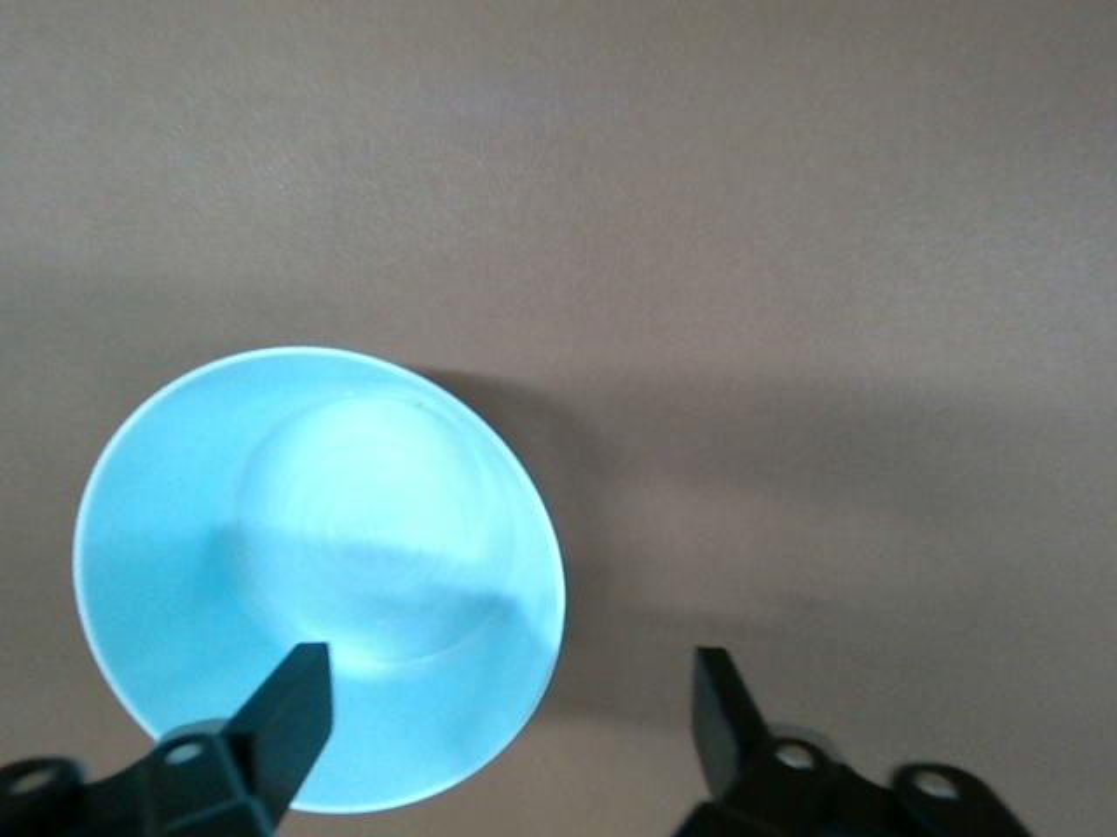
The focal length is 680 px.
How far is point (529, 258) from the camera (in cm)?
18.9
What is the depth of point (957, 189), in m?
0.183
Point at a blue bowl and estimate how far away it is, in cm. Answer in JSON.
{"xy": [292, 496], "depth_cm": 20.1}
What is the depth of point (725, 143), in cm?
18.3
